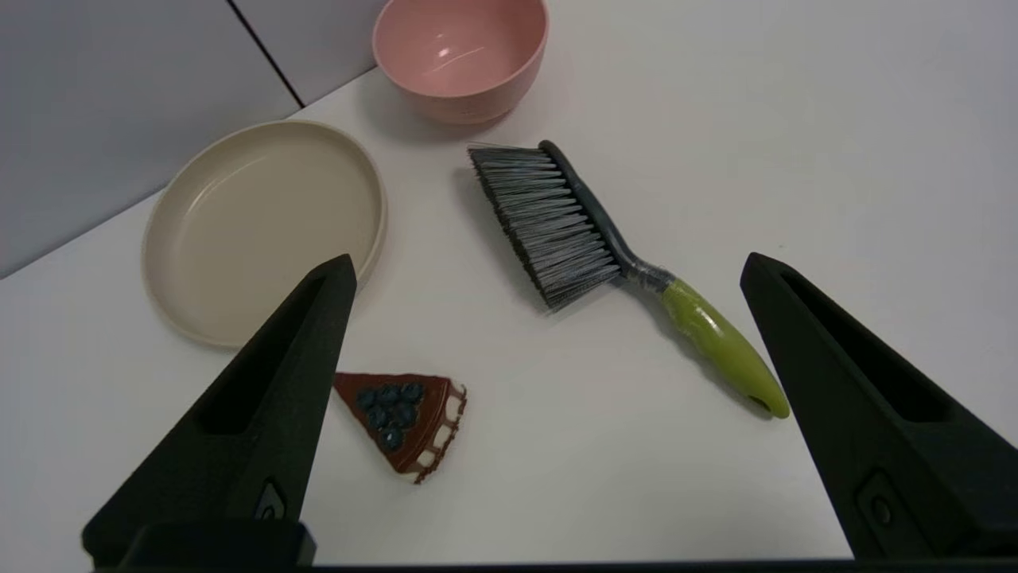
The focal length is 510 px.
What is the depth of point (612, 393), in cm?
37.4
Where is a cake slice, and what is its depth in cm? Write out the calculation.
Pixel: (408, 407)
Edges: (398, 472), (400, 374)
Apparent size = √((400 − 398)² + (472 − 374)²) = 98 px
Physical size ≈ 6.4 cm
Depth = focal length × physical size / apparent size = 510 × 6.4 / 98 = 33.3 cm
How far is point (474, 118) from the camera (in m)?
0.442
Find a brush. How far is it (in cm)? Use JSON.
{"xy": [574, 253], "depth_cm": 37.7}
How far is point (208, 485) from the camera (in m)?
0.065
